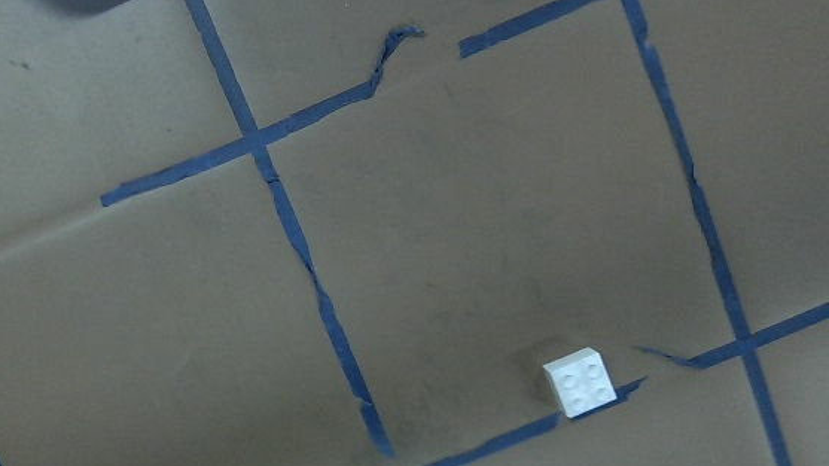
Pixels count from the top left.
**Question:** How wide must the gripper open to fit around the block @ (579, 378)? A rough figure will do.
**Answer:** Around 0.03 m.

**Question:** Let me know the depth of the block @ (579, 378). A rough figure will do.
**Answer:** Around 0.42 m.

